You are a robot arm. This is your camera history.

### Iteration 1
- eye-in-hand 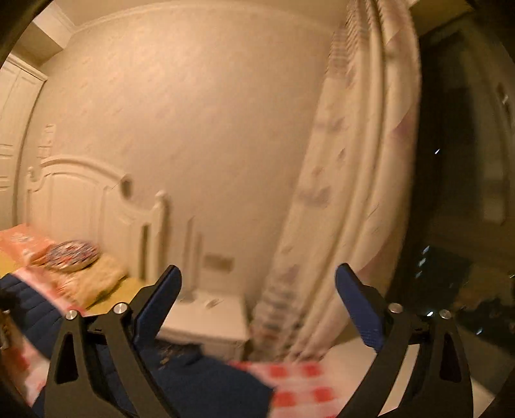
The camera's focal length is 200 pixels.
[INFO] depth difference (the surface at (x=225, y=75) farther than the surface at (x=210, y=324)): 19.4 centimetres
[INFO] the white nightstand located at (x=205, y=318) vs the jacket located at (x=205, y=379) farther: the white nightstand

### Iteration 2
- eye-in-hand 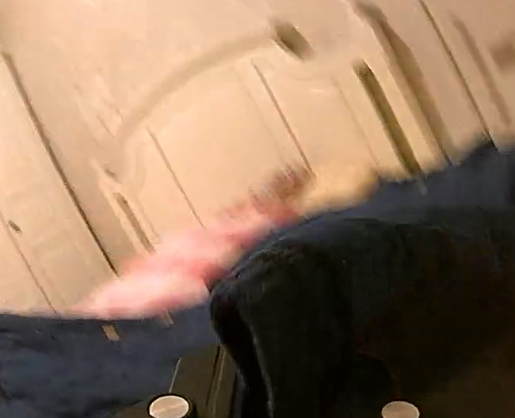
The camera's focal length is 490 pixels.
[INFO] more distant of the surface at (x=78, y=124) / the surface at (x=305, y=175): the surface at (x=78, y=124)
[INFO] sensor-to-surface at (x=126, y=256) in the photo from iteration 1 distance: 99.7 centimetres
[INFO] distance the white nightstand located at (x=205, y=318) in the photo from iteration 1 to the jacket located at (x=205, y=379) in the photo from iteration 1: 52.3 centimetres

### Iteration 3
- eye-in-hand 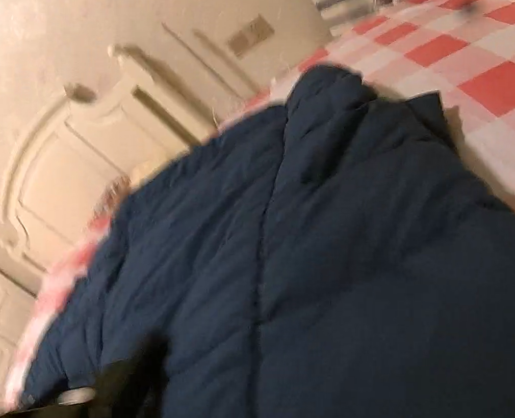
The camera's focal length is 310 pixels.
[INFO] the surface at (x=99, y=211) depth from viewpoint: 109.1 centimetres
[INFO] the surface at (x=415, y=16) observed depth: 33.2 centimetres
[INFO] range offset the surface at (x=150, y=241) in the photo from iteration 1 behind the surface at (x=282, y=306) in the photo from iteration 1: 16.8 centimetres
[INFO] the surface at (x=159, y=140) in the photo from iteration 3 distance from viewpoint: 126.6 centimetres
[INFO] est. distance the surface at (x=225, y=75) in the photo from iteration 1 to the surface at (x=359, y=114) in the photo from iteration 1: 87.2 centimetres
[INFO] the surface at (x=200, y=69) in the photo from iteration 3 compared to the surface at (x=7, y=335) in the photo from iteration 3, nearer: the surface at (x=200, y=69) in the photo from iteration 3
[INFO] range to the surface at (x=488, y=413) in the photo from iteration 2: 23.0 centimetres
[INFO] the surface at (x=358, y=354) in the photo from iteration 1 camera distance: 45.9 centimetres
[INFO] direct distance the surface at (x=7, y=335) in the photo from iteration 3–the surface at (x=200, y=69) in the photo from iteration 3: 215.4 centimetres
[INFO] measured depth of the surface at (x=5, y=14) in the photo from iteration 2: 236.6 centimetres
